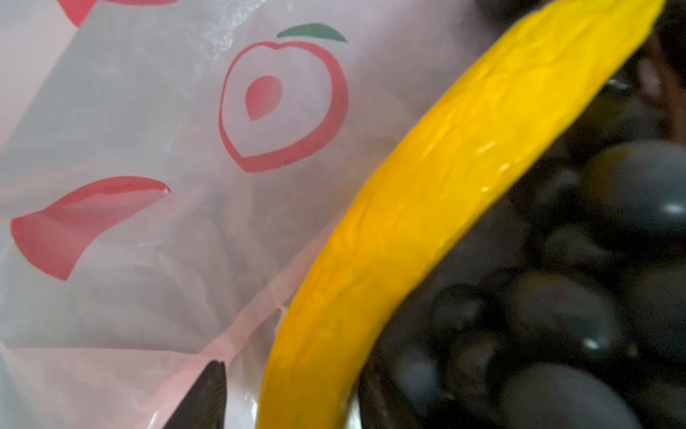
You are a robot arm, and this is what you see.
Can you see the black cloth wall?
no
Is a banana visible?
yes
